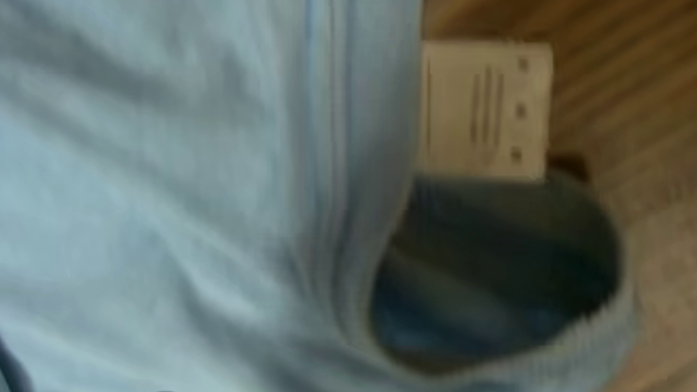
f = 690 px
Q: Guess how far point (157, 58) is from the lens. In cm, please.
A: About 14.2 centimetres
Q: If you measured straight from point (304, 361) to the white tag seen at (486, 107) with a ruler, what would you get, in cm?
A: About 7.5 centimetres
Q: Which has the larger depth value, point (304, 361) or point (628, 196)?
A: Point (304, 361)
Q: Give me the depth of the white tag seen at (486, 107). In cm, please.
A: About 13.5 centimetres
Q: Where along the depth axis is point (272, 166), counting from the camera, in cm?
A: About 14.8 centimetres
